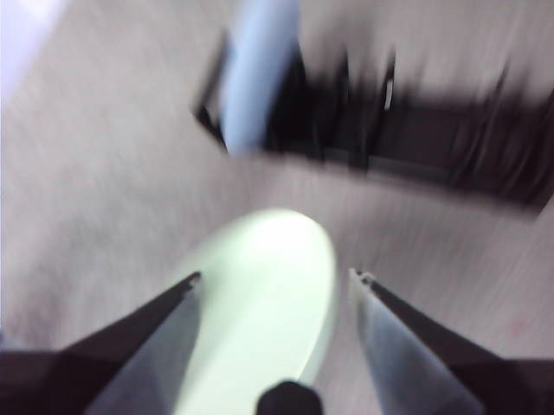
Query: How far is the black rack at (389, 130) displaced sideways from the gripper fingers? A rough figure will do.
Result: 129mm right
Query: Is the gripper to the left of the racked plate at (260, 74) in the image? Write 1 for yes and 0 for no.
Result: 0
Query: Determine the displacement, expressed in the gripper frame, that brings the fingertips to the held plate at (264, 303). A rough figure will do.
Result: 14mm left, 102mm down, 132mm forward
